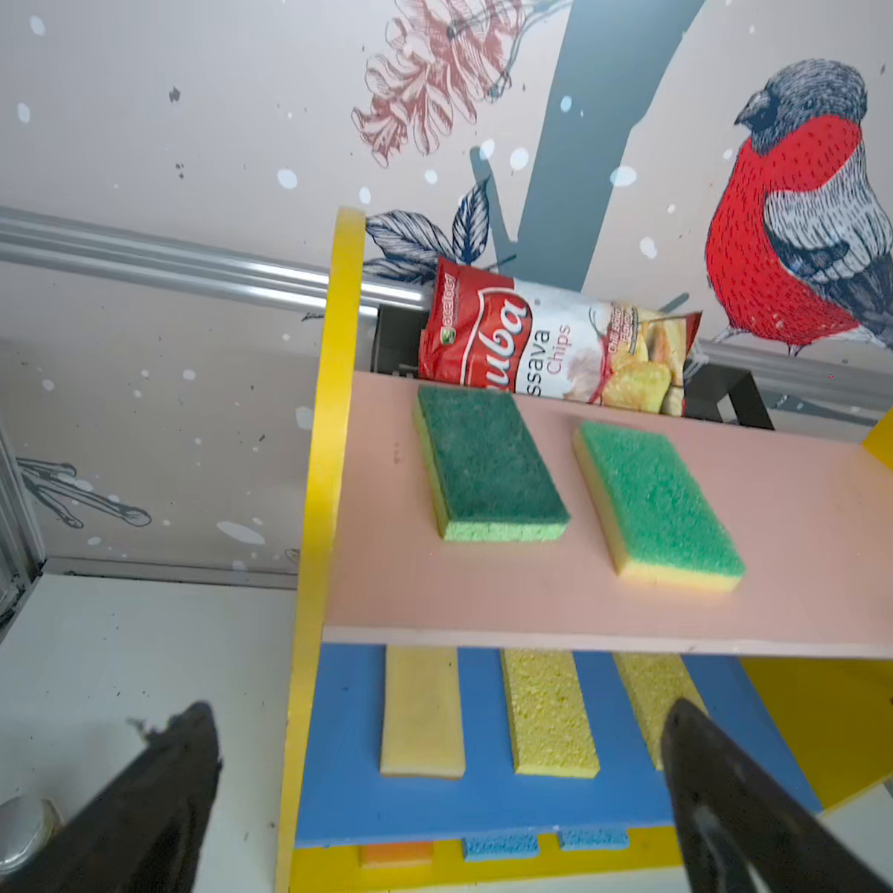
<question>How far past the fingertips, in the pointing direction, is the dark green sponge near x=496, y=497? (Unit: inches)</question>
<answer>Approx. 7 inches</answer>
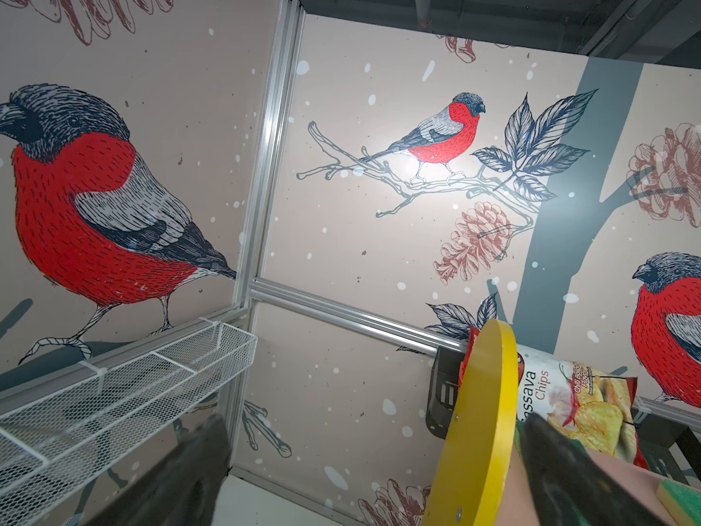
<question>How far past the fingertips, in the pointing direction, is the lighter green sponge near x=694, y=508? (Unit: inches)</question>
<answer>Approx. 3 inches</answer>
